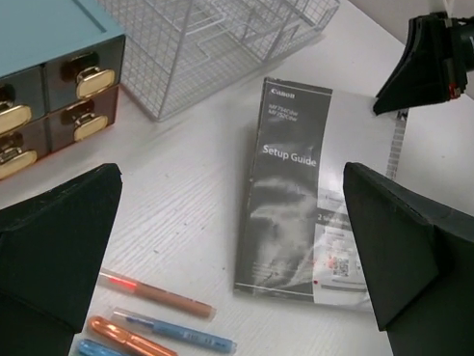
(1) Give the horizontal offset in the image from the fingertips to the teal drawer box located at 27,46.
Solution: left 169 millimeters
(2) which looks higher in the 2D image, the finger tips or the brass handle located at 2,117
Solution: the brass handle located at 2,117
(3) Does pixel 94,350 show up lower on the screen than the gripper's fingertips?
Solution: yes
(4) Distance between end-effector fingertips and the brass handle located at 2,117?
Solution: 232 millimeters
